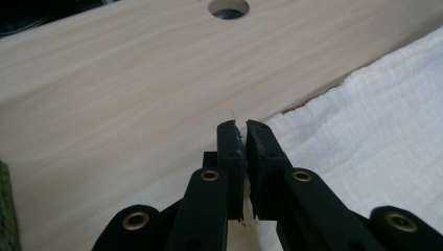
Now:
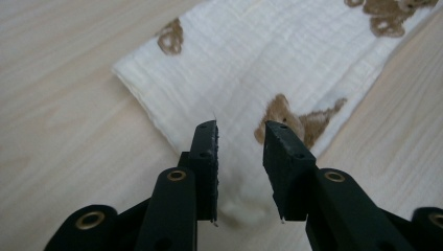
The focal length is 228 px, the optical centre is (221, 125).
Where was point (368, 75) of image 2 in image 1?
out of view
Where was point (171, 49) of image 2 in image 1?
out of view
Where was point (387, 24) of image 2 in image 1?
out of view
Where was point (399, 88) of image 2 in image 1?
out of view
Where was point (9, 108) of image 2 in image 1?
out of view
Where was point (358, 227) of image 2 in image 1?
on the gripper
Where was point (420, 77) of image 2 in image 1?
out of view
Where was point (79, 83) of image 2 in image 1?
out of view
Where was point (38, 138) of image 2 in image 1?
out of view
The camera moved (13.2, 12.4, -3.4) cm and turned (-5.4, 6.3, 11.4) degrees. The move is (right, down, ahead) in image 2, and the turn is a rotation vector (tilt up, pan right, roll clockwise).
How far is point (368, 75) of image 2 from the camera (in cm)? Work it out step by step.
In image 1: out of view, so can't triangulate
Estimated depth ≈ 17.5 cm
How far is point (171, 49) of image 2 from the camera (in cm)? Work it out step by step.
In image 1: out of view, so can't triangulate
Estimated depth ≈ 18.5 cm
